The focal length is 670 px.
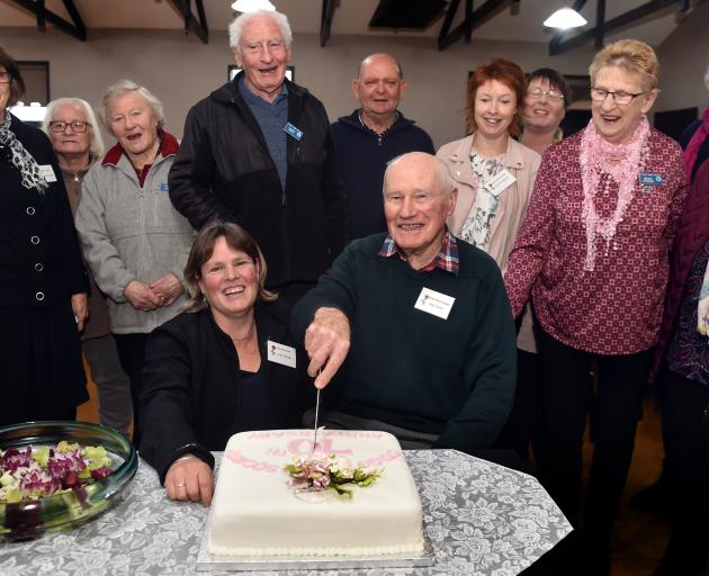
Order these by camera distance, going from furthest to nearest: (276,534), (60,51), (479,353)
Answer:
(60,51) → (479,353) → (276,534)

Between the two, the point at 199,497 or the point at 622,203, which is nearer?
the point at 199,497

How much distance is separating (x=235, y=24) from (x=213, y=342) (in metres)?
1.39

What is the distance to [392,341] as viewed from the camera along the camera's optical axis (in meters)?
1.79

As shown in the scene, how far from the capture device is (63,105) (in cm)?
293

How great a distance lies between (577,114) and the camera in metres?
10.4

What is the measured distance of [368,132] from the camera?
304 cm

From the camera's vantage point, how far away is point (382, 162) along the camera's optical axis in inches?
118

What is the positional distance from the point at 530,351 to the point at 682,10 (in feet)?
22.3

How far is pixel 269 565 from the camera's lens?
99 cm

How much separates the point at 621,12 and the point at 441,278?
29.0ft

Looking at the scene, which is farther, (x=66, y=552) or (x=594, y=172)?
(x=594, y=172)

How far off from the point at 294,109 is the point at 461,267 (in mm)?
1087

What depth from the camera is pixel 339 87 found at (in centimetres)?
1027

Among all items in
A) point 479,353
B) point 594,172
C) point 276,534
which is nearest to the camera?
point 276,534

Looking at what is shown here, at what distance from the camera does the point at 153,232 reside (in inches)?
102

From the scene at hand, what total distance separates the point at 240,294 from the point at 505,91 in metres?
1.34

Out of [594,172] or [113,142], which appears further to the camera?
[113,142]

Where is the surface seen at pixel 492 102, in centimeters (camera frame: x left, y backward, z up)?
(-52, -249, 69)

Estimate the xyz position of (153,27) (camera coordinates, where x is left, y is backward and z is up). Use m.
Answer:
(2.97, -9.87, 3.86)

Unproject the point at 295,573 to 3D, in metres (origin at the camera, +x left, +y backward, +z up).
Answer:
(0.09, -0.98, -0.42)

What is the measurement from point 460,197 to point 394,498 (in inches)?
63.9

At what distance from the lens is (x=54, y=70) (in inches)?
388
